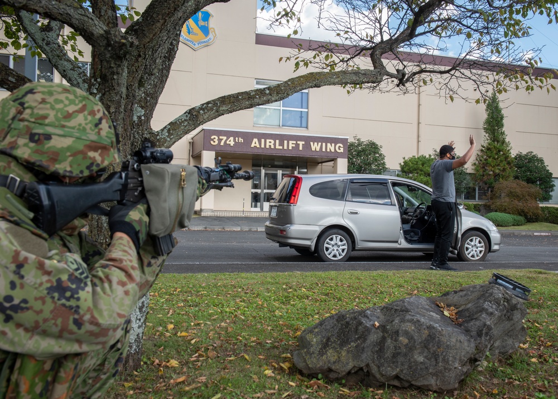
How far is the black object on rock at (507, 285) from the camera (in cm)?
408.6
